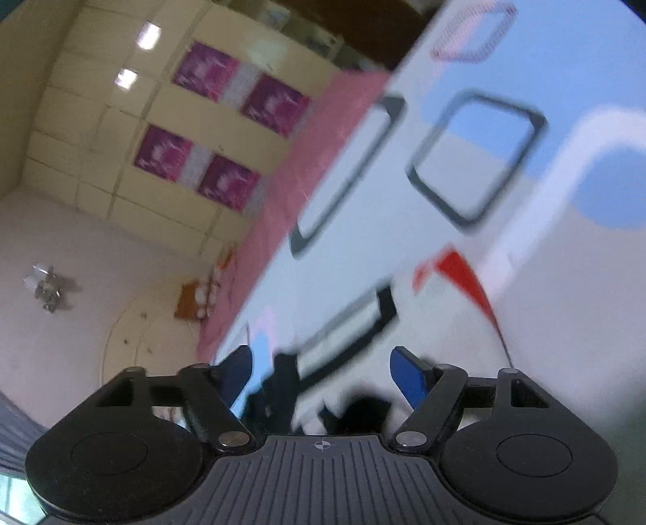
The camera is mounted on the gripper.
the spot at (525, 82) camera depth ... 0.16 meters
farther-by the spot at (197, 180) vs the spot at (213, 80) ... 0.43 meters
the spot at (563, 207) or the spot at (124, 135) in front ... the spot at (563, 207)
